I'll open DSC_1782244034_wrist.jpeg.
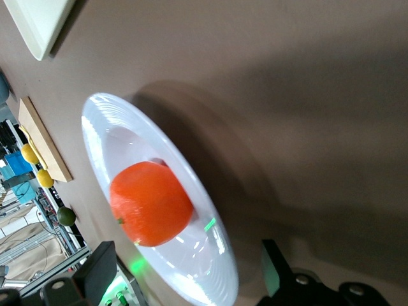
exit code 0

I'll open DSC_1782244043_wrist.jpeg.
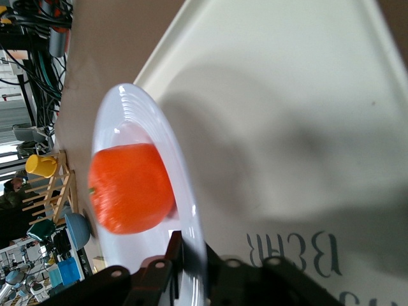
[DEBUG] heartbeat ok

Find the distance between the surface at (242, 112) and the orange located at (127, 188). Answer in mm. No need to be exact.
95
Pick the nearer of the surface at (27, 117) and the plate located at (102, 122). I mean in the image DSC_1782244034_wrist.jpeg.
plate located at (102, 122)
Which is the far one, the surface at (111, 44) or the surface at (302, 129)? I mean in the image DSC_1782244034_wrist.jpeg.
surface at (111, 44)
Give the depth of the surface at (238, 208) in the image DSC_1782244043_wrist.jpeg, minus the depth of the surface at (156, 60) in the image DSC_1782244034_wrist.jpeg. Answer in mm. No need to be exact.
28
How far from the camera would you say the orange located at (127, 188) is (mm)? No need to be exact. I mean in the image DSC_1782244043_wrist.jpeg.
166
